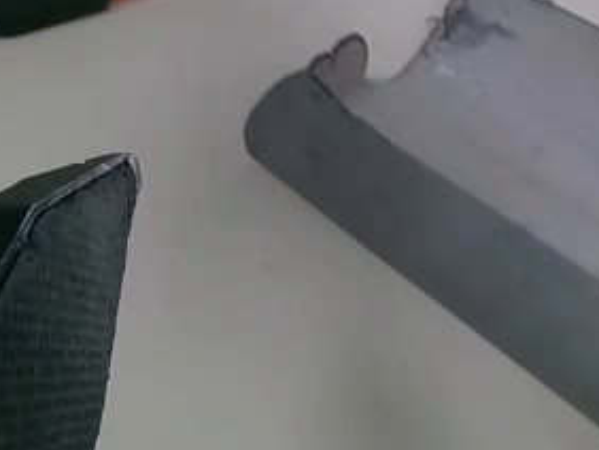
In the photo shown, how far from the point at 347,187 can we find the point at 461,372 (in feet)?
0.204

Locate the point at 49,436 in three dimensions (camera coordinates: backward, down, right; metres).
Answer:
(-0.076, 0.018, -0.022)

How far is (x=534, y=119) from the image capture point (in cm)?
29.9

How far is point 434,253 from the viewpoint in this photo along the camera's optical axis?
0.235 meters

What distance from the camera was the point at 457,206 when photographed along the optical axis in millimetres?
228

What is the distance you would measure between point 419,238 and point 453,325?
0.026 meters

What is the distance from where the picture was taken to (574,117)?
296 millimetres

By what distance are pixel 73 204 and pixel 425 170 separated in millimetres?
159

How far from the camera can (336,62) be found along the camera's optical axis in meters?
0.273

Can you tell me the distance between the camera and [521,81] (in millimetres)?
303

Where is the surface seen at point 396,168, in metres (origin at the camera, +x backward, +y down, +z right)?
(-0.236, -0.016, 0.028)

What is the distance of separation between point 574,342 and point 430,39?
14.5 centimetres

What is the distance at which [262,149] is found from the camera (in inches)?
10.23

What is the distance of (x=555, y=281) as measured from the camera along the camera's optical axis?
0.719 feet

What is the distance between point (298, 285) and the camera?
0.777ft

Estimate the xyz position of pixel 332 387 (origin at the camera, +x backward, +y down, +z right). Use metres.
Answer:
(-0.215, 0.040, 0.009)
